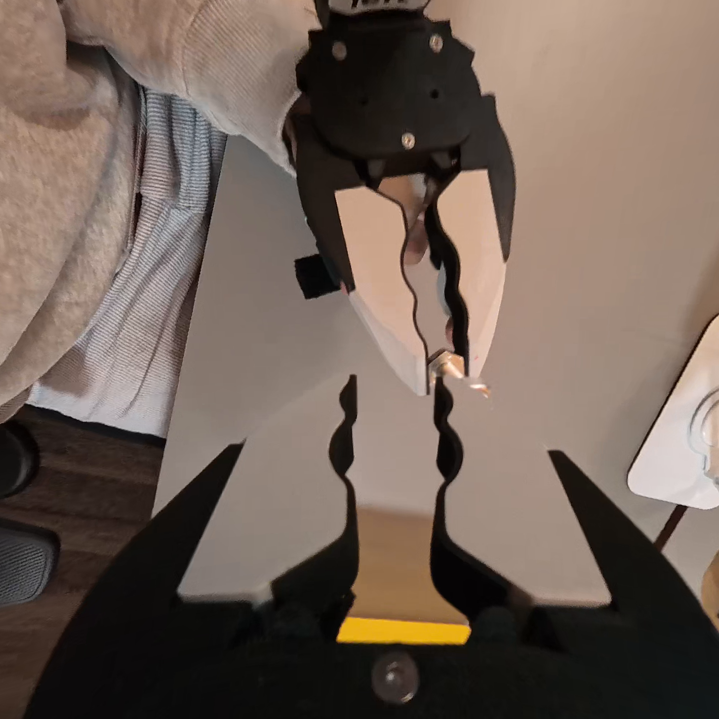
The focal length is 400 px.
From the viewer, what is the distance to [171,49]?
245 mm

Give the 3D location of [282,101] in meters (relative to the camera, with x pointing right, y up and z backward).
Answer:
(-0.038, 0.132, -0.230)

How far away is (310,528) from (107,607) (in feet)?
0.106

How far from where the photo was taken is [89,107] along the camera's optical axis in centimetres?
28.9

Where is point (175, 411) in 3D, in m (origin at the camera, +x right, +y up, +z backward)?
(-0.153, -0.048, -0.350)

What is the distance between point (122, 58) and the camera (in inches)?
10.70

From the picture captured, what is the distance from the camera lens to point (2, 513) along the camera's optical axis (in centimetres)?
110.8

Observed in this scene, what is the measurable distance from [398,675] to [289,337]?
1.016 ft

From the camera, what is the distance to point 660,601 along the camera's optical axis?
55 mm

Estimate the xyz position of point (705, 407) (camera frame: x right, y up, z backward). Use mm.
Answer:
(388, -56, -404)

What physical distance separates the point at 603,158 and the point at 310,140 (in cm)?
29.2

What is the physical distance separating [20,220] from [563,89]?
0.381 meters

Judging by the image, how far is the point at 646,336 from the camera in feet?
1.259

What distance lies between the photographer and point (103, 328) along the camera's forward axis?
0.394 metres

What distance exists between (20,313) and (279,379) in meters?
0.167

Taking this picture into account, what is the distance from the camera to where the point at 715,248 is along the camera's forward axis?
1.211ft

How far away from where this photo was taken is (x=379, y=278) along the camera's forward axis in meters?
0.172
